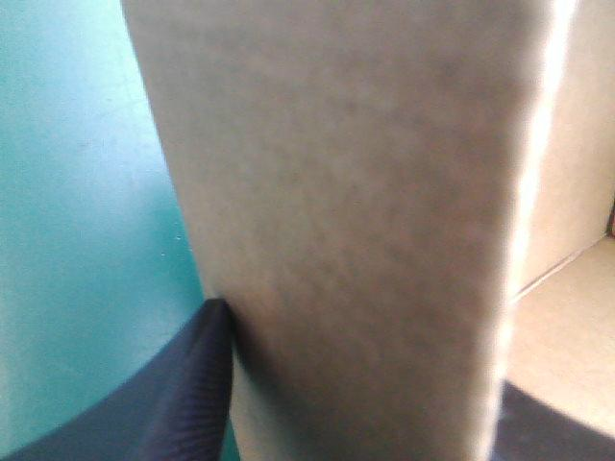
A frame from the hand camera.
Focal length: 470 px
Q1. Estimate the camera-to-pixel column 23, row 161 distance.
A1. Approximately 28.0 cm.

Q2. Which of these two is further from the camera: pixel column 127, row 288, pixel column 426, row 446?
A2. Pixel column 127, row 288.

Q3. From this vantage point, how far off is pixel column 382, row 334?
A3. Approximately 6.6 cm.

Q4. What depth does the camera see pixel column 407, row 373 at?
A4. Approximately 6.5 cm.

